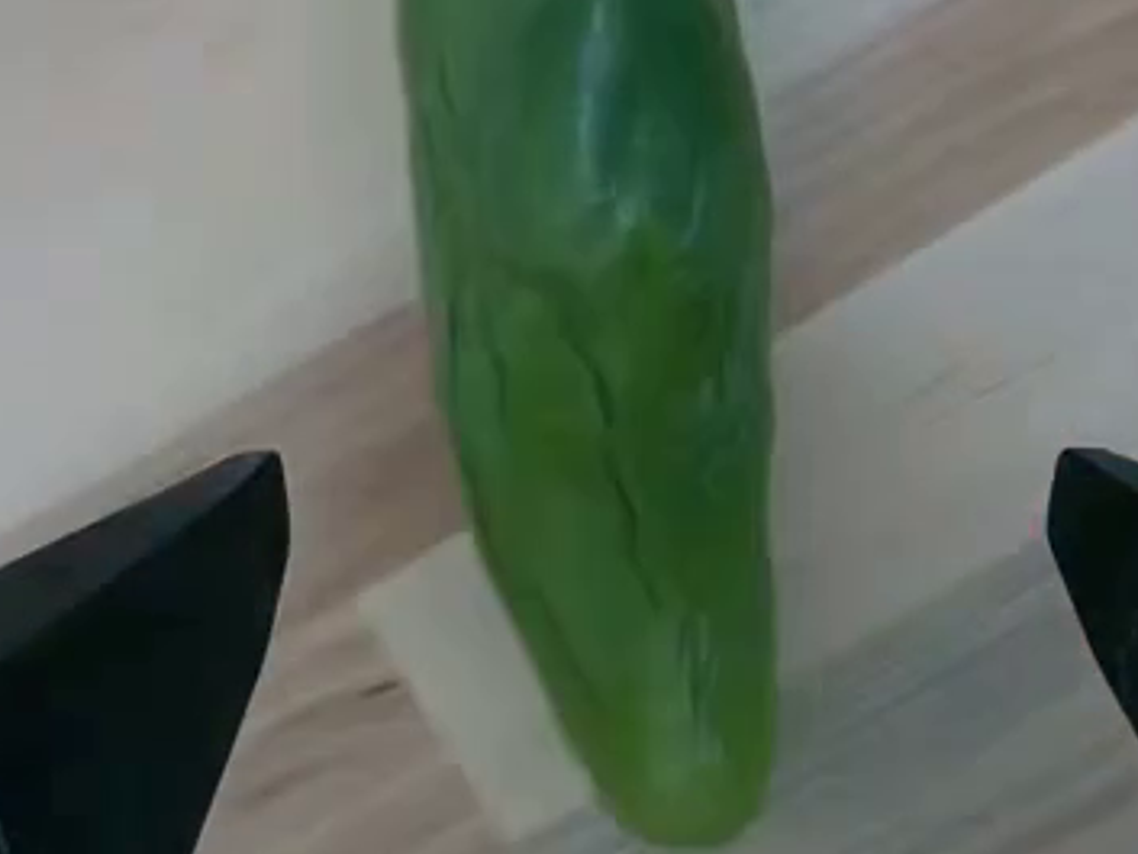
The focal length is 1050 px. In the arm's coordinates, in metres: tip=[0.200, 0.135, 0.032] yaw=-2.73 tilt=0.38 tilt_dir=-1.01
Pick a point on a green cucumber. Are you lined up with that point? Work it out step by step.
Green cucumber: at (598, 314)
Where the gripper would land: (668, 490)
Gap right in the picture ≈ -0.009 m
Gap up in the picture ≈ 0.020 m
Picture right, in the arm's axes = (cos(yaw), sin(yaw)) = (cos(-2.73), sin(-2.73)) = (-0.916, -0.400)
Picture up, in the arm's axes = (-sin(yaw), cos(yaw)) = (0.400, -0.916)
Move = gap right × picture right + gap up × picture up = -0.009 × (-0.916, -0.400) + 0.020 × (0.400, -0.916) = (0.016, -0.015) m
Goal = tip + move = (0.200, 0.135) + (0.016, -0.015) = (0.216, 0.120) m
Length of the move = √(0.016² + (-0.015)²) = 0.022 m
Lined up (within 0.02 m)? 0.022 ≥ 0.02, so no
